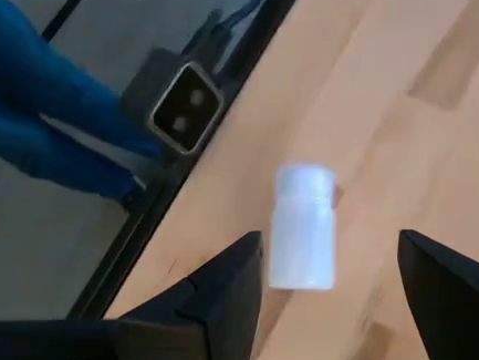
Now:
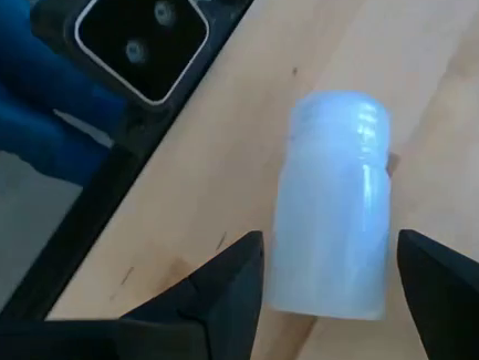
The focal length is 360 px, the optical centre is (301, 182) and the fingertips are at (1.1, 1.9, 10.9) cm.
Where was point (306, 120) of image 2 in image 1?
[287, 181]
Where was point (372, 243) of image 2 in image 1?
[325, 247]
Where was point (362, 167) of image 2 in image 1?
[318, 208]
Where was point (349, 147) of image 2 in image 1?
[310, 198]
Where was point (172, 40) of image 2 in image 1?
[199, 112]
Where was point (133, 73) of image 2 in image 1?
[177, 137]
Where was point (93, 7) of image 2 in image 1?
[161, 104]
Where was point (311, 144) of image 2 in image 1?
[289, 196]
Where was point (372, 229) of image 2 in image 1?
[324, 240]
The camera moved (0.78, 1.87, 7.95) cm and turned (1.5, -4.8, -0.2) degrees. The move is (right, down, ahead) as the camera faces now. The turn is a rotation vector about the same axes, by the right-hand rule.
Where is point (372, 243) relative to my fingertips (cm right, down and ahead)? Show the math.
Match in image 1: (325, 247)
Lens distortion: small, but there's too little parallax to triangulate reliably
Depth by eye ≈ 9.7 cm
Right of the camera = (x - centre x) · depth / focal length = (372 - 301) · 9.7 / 360 = 1.9 cm
Down from the camera = (y - centre y) · depth / focal length = (243 - 182) · 9.7 / 360 = 1.6 cm
Offset = (right, down, depth) - fingertips = (1.9, 1.6, 9.7) - (1.1, 1.9, 10.9) = (0.8, -0.3, -1.2) cm
Would closing now pinch that exact spot? yes
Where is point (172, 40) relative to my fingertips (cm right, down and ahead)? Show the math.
Match in image 1: (199, 112)
Lens distortion: small
Corrected for the turn = (199, 112) rotated by (-1.5, 4.8, 0.2) degrees = (232, 123)
Shift in y = 123 - 40 = 83 px
Pixels from centre = 123 - 182 = -59 px
Depth = (focal length · move down - pixels from centre · move ahead) / shift = (360 · 1.87 - (-59) · 7.95) / 83 = (673.2 - (-469.05)) / 83 = 1142.25 / 83 = 13.8 cm
Right of the camera = (x - centre x) · depth / focal length = (172 - 301) · 13.8 / 360 = -4.9 cm
Down from the camera = (y - centre y) · depth / focal length = (40 - 182) · 13.8 / 360 = -5.4 cm
Offset = (right, down, depth) - fingertips = (-4.9, -5.4, 13.8) - (1.1, 1.9, 10.9) = (-6.0, -7.3, 2.9) cm
Would closing now pinch that exact spot? no
